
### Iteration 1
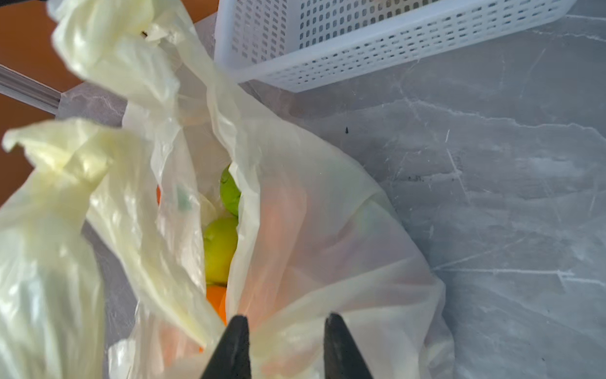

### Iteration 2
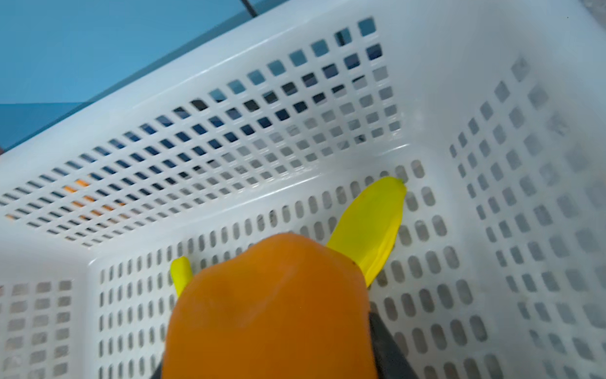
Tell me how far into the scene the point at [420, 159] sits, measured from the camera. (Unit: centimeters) 19.3 cm
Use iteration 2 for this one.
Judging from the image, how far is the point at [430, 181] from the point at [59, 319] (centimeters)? 27.2 cm
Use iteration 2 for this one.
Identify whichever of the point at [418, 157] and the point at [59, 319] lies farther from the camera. the point at [59, 319]
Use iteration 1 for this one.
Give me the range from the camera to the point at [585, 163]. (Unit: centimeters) 25.7 cm
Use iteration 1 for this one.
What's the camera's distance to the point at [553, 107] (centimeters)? 27.3 cm
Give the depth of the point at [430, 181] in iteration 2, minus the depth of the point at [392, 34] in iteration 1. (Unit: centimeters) -5.1 cm
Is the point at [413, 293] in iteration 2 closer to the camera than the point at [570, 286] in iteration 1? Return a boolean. true
